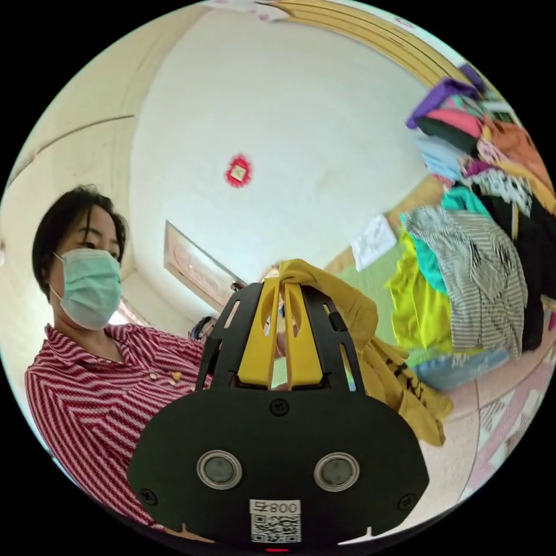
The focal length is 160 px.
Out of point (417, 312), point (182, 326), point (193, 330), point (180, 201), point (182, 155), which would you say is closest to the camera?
point (417, 312)

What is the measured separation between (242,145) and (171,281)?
2808 millimetres

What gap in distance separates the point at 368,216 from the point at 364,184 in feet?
0.823

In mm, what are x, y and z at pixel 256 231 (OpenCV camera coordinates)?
(-227, -496, 1522)

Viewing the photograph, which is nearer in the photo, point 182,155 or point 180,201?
point 182,155

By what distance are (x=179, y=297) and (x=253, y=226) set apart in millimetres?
2682

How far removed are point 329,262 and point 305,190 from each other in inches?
26.32

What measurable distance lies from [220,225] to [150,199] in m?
1.326

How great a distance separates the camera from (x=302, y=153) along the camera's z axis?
968 mm

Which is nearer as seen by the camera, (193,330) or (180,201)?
(180,201)

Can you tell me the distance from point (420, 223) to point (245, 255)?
5.231ft

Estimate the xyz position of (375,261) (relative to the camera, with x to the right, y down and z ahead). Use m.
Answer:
(0.560, -0.123, 0.855)

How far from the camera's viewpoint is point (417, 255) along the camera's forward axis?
53.7 centimetres

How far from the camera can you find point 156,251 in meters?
2.386

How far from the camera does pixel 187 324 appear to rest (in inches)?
138.08

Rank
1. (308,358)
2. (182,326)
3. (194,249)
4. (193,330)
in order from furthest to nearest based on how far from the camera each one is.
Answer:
(182,326) → (193,330) → (194,249) → (308,358)

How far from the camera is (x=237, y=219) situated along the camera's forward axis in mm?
1503

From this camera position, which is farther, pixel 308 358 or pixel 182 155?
pixel 182 155

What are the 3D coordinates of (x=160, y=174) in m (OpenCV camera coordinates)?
(-1.465, -1.312, 1.389)

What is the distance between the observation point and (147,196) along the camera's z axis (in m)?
1.655

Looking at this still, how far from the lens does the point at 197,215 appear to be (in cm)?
162.3

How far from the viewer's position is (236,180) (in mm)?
1252

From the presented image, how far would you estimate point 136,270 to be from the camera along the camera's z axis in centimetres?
324.2
